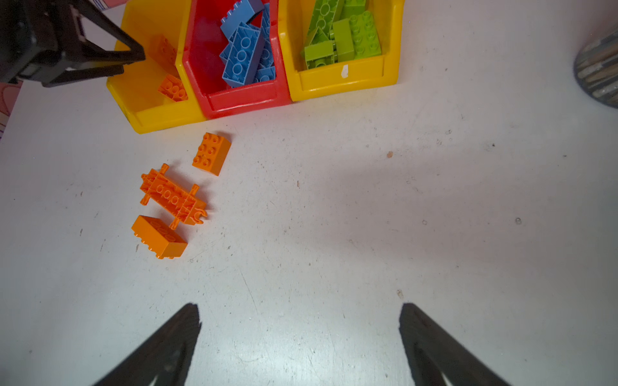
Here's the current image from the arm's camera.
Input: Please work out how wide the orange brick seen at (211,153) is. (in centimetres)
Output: About 3.8 centimetres
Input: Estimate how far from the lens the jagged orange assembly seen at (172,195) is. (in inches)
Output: About 11.2 inches
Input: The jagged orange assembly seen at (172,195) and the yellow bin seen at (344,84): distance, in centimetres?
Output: About 25.1 centimetres
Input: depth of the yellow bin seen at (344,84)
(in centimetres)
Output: About 24.3 centimetres
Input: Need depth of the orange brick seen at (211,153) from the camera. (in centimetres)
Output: About 28.6 centimetres
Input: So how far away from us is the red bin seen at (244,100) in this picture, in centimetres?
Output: About 27.0 centimetres
